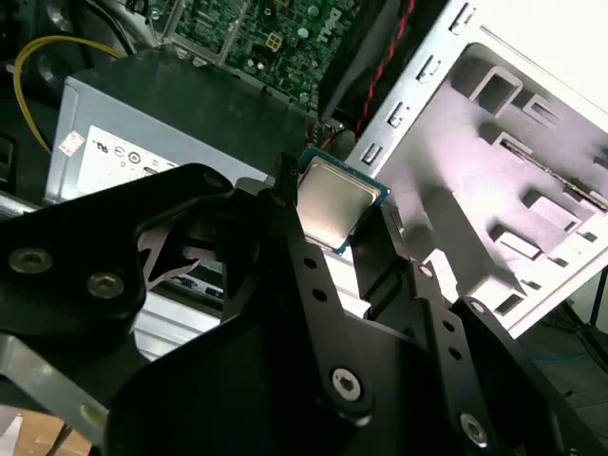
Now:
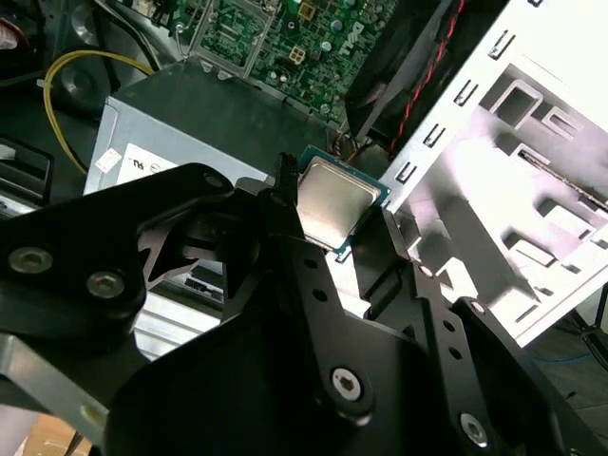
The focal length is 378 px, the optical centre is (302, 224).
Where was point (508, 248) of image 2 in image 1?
[493, 240]
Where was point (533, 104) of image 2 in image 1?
[513, 92]
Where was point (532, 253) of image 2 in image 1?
[518, 245]
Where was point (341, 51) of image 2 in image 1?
[319, 38]
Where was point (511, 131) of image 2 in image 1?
[494, 120]
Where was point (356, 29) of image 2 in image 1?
[334, 16]
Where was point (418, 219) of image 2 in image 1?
[401, 211]
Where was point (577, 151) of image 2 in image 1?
[560, 141]
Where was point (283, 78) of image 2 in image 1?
[260, 66]
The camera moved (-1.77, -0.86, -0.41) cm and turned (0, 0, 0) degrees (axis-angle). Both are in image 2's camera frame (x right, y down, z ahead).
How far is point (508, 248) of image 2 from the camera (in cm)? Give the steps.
Match in image 1: (493, 240)
Lens distortion: small
Without the rotation = (493, 240) rotated by (0, 0, 0) degrees = (493, 240)
Shift in x = 493 - 508 = -15 px
Pixels from centre = 493 - 302 = 191 px
Depth = (focal length * move right - pixels from centre * move ahead) / shift = (378 * (-1.77) - 191 * (-0.41)) / (-15) = (-669.06 - (-78.31)) / (-15) = -590.75 / (-15) = 39.4 cm
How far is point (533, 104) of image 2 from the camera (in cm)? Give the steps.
Match in image 1: (513, 92)
Lens distortion: small
Without the rotation = (513, 92) rotated by (0, 0, 0) degrees = (513, 92)
Shift in x = 513 - 533 = -20 px
Pixels from centre = 513 - 302 = 211 px
Depth = (focal length * move right - pixels from centre * move ahead) / shift = (378 * (-1.77) - 211 * (-0.41)) / (-20) = (-669.06 - (-86.51)) / (-20) = -582.55 / (-20) = 29.1 cm
